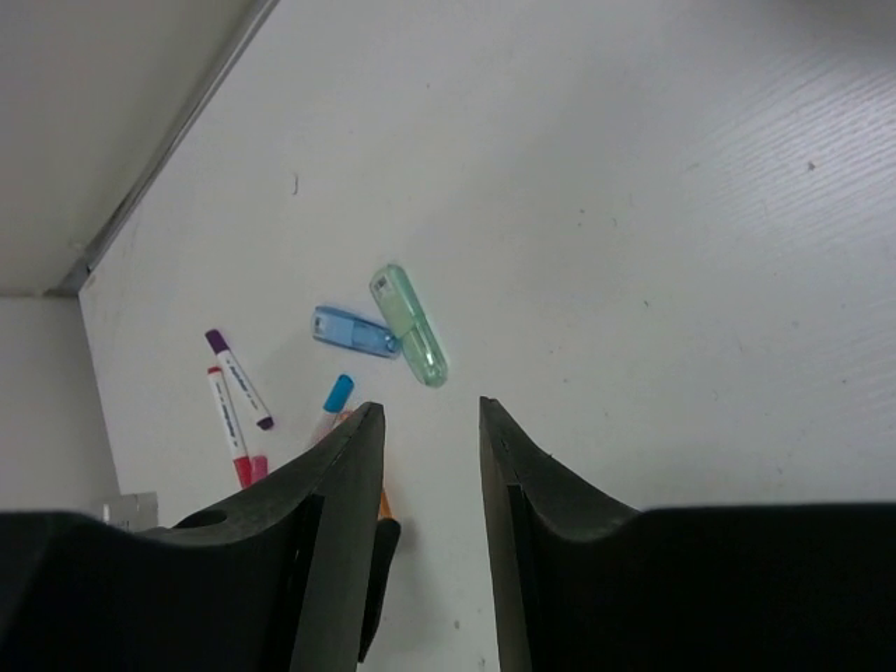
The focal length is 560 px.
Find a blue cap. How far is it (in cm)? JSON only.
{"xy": [340, 392], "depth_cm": 40.9}
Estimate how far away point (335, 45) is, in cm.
40.2
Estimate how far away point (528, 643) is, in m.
0.065
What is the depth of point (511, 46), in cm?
30.8
